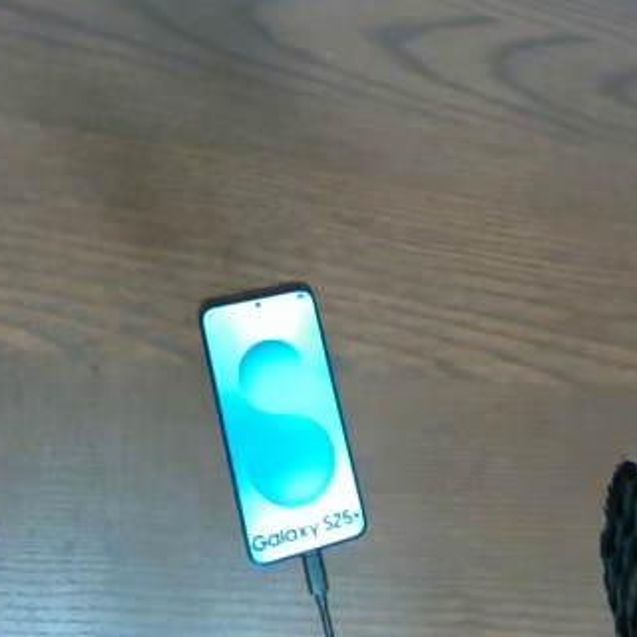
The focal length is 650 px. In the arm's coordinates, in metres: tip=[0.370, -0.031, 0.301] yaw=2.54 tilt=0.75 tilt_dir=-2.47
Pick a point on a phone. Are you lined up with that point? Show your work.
Phone: at (301, 508)
Going straight down, the gripper lands at: (161, 459)
Error right in the picture ≈ 0.084 m
Error up in the picture ≈ -0.027 m
Picture right, in the arm's axes = (cos(yaw), sin(yaw)) = (cos(2.54), sin(2.54)) = (-0.824, 0.566)
Picture up, in the arm's axes = (-sin(yaw), cos(yaw)) = (-0.566, -0.824)
Move = error right * picture right + error up * picture up = 0.084 * (-0.824, 0.566) + (-0.027) * (-0.566, -0.824) = (-0.054, 0.070) m
Target = tip + move = (0.370, -0.031) + (-0.054, 0.070) = (0.316, 0.039) m
Distance to move = sqrt((-0.054)^2 + 0.070^2) = 0.088 m
Lined up (within 0.02 m)? 0.088 >= 0.02, so no
